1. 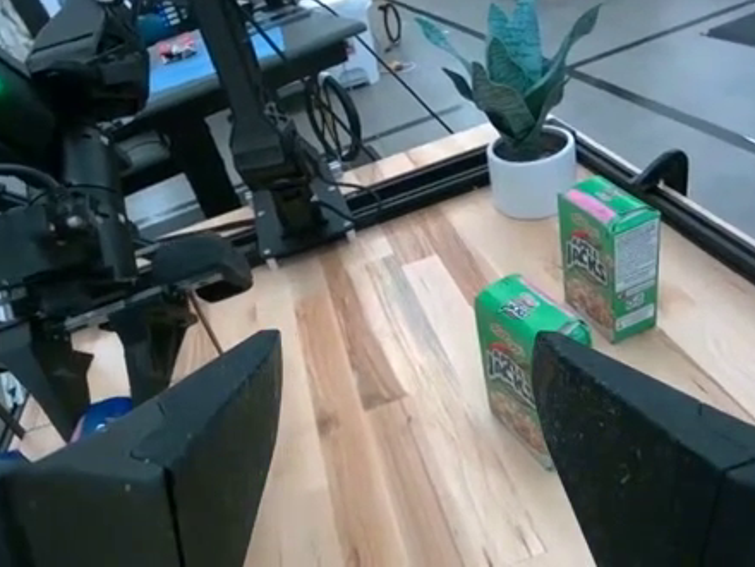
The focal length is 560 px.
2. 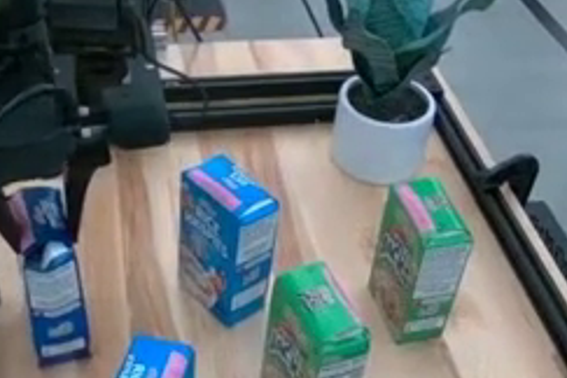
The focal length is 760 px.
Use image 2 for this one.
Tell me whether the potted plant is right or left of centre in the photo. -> right
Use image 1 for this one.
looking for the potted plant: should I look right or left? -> right
